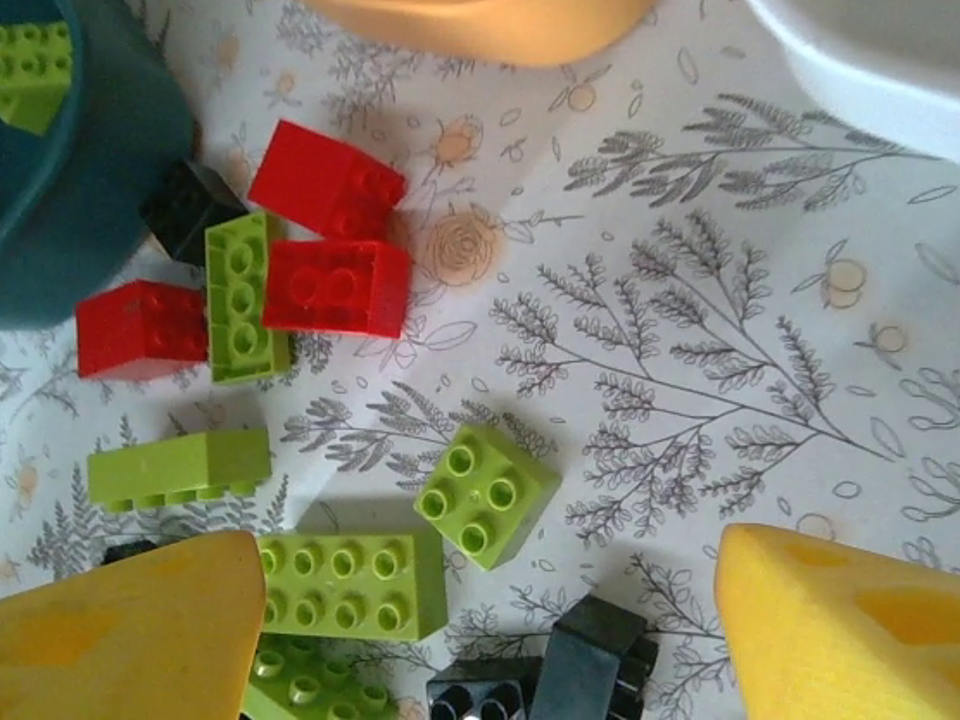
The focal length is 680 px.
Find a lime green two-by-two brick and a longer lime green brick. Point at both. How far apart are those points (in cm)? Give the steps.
Lime green two-by-two brick: pixel (489, 492), depth ≈ 19.6 cm
Longer lime green brick: pixel (353, 584), depth ≈ 21.5 cm
Difference in the image plane ≈ 5.6 cm
Depth difference = 21.5 - 19.6 = 1.9 cm
Distance = √(difference in the image plane² + depth difference²) = √(5.6² + 1.9²) = 5.9 cm
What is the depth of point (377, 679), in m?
0.228
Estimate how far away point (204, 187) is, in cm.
26.8
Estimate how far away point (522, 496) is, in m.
0.196
